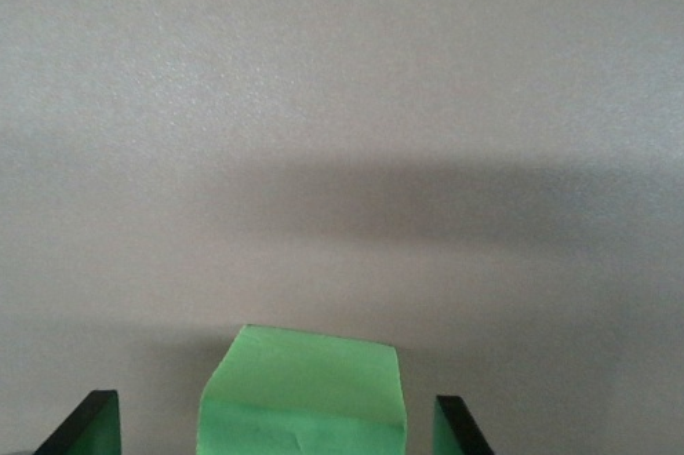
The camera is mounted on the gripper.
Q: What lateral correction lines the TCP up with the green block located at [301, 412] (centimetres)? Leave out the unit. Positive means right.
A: +0.8
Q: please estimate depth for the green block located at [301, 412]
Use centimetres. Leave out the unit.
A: 15.5
